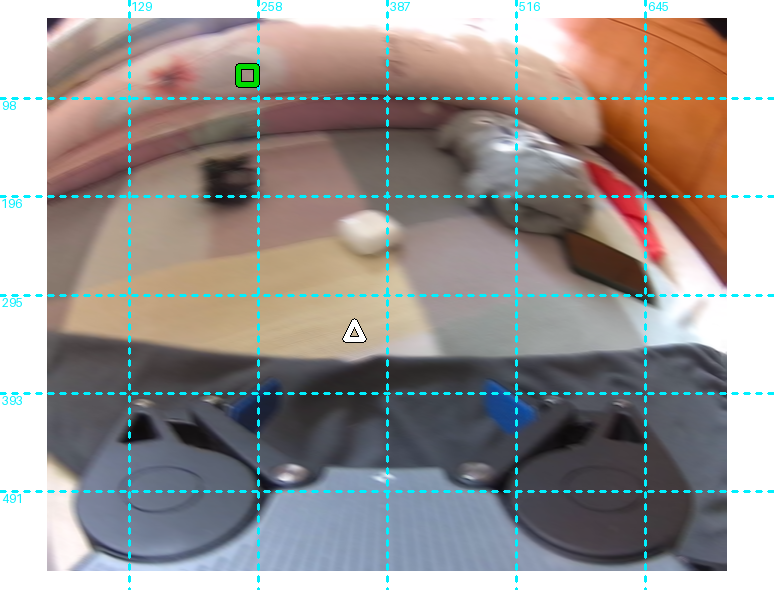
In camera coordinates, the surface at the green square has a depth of 12.7 inches.
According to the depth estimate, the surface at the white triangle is 9.2 inches from the camera.
